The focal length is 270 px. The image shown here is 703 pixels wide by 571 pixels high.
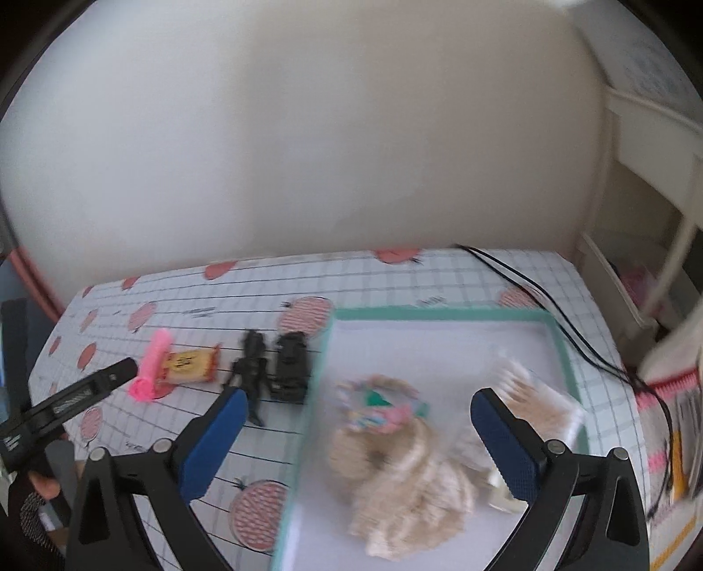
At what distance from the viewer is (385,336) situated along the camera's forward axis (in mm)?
269

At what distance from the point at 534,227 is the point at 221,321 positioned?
1.703ft

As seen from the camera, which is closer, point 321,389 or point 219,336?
point 321,389

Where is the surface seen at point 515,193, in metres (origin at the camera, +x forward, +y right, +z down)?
(0.349, 0.256, -0.186)

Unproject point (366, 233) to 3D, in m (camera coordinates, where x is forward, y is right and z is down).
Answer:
(0.448, 0.019, -0.129)

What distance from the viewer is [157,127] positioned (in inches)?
11.88

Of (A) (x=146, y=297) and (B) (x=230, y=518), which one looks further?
(A) (x=146, y=297)

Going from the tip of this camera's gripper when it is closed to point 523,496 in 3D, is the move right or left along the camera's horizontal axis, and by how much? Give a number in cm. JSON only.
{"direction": "right", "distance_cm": 4.9}

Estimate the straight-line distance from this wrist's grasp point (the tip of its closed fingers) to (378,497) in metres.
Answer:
0.076

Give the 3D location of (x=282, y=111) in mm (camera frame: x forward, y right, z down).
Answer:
(306, -106, -287)

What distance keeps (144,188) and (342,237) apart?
44.3 cm

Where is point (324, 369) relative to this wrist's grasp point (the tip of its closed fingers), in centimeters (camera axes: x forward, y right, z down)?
(12.4, -3.1, 2.1)

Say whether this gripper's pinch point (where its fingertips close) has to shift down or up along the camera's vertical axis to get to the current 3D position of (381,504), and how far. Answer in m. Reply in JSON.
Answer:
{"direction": "down", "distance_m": 0.080}

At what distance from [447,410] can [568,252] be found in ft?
1.396

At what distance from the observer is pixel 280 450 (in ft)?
0.685

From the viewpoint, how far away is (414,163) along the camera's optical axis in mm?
352

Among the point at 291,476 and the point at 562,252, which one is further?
the point at 562,252

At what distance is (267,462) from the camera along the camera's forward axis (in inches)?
7.94

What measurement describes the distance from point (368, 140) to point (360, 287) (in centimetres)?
21.6

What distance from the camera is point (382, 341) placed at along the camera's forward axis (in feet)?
0.872

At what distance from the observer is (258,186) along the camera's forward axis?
40.0 centimetres

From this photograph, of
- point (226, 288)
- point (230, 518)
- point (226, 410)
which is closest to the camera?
point (226, 410)

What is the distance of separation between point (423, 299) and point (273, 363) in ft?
0.594

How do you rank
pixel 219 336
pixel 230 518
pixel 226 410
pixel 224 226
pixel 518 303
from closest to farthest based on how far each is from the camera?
pixel 226 410, pixel 230 518, pixel 518 303, pixel 219 336, pixel 224 226

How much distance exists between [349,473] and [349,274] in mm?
247

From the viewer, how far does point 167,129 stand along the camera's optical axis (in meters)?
0.310

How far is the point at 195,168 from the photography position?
1.217 feet
